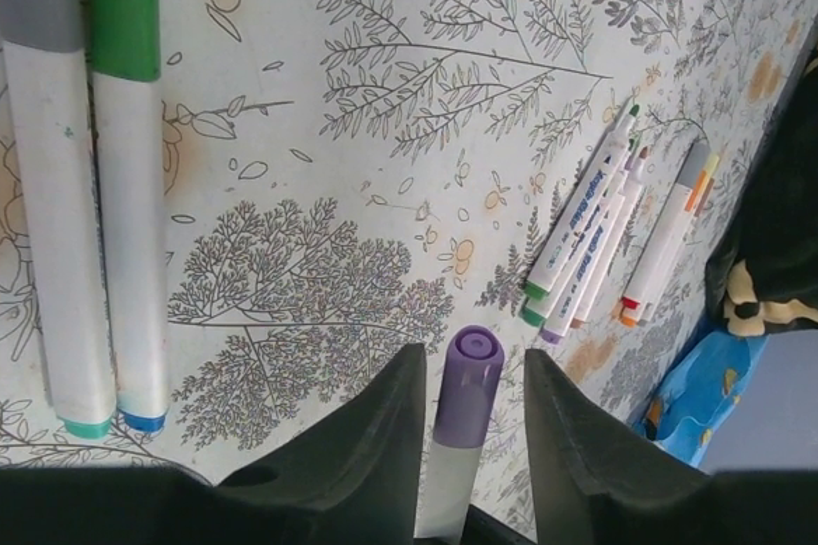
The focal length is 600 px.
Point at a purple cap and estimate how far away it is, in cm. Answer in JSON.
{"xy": [469, 387], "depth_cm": 13.3}
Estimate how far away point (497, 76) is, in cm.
22.3
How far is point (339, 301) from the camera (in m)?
0.21
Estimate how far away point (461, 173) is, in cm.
23.2
